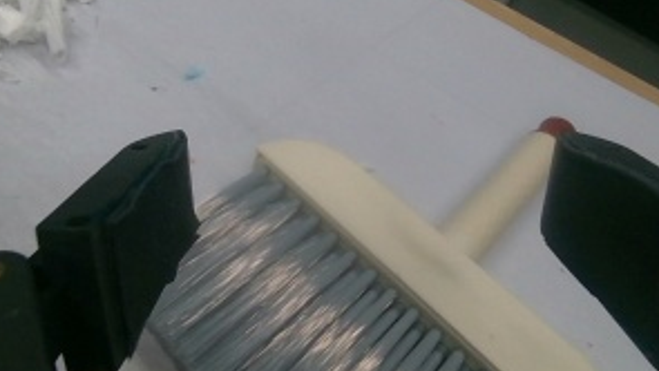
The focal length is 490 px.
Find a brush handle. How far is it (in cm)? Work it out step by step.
Location: (485, 213)
Endpoints: (497, 170), (528, 199)
Size in the image = √((528 - 497)² + (199 - 170)²) = 42 px
True size ≈ 2.1 cm
Distance = focal length × true size / size in the image = 490 × 2.1 / 42 = 24.5 cm
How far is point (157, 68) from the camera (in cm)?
24.4
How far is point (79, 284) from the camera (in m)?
0.064
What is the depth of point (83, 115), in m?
0.207
